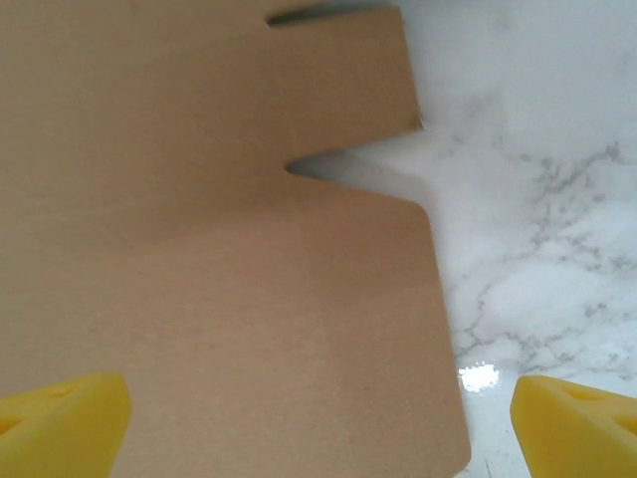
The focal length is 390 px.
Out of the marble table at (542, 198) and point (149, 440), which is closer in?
marble table at (542, 198)
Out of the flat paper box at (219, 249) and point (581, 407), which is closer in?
point (581, 407)
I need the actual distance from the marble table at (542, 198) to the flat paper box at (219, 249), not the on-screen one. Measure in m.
0.131
